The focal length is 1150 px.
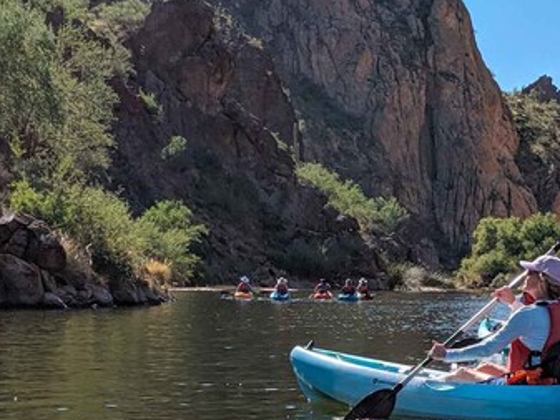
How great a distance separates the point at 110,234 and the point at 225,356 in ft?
91.2

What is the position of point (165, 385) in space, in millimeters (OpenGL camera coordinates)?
(-1815, -2820, -18682)

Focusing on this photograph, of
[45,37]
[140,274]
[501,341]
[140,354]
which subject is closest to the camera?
[501,341]

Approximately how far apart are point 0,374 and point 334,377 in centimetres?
636

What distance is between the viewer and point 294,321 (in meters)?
39.5

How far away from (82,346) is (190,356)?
122 inches

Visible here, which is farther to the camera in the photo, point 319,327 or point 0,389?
point 319,327

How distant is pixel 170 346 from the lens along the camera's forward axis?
89.2ft

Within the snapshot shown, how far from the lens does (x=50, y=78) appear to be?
63.0m

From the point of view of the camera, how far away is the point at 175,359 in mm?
23659

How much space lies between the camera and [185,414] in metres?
15.4

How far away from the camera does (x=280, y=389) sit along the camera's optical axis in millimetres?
18631

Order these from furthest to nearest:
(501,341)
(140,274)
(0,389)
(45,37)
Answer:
(45,37), (140,274), (0,389), (501,341)

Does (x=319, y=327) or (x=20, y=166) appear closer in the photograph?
(x=319, y=327)

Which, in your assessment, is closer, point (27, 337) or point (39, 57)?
point (27, 337)

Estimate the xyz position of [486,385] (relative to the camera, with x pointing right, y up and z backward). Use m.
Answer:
(2.65, -2.27, -14.60)

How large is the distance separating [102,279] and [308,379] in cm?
3378

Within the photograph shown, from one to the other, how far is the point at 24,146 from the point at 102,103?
58.9 ft

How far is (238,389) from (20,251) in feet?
89.8

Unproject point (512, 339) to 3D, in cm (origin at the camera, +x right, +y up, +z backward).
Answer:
(298, -167, -1454)

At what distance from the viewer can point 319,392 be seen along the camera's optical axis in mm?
16781

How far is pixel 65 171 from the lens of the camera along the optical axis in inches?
2413

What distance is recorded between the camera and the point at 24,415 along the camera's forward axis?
14970 mm
